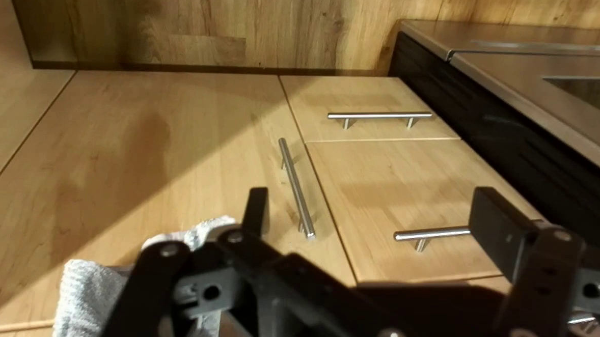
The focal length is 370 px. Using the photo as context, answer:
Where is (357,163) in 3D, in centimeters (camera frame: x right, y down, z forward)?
(9.2, -0.9, 59.5)

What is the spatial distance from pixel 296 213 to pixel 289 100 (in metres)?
0.333

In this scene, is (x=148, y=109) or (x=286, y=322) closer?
(x=286, y=322)

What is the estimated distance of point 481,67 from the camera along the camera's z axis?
66.4cm

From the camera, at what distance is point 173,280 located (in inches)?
3.78

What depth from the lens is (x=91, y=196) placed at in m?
0.481

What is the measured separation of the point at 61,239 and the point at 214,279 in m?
0.396

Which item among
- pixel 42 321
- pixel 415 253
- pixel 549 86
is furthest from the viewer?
pixel 549 86

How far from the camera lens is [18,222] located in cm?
43.6

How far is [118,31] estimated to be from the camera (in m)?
0.819

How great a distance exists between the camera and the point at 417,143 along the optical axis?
0.661 m

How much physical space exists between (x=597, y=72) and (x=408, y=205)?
503mm

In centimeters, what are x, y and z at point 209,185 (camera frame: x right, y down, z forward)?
(-12.6, 2.4, 51.8)

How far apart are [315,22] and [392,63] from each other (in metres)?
0.228

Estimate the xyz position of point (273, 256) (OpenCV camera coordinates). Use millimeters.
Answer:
(-8, 25, 106)

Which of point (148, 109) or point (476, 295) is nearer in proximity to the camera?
point (476, 295)

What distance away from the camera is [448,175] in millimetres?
587

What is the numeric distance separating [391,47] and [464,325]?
0.969m

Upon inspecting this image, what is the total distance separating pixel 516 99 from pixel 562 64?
248 millimetres

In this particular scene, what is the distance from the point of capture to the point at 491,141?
62.6cm

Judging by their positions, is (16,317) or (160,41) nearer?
(16,317)

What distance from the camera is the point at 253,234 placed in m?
0.122

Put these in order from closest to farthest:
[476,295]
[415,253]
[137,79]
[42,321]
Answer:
[476,295], [42,321], [415,253], [137,79]
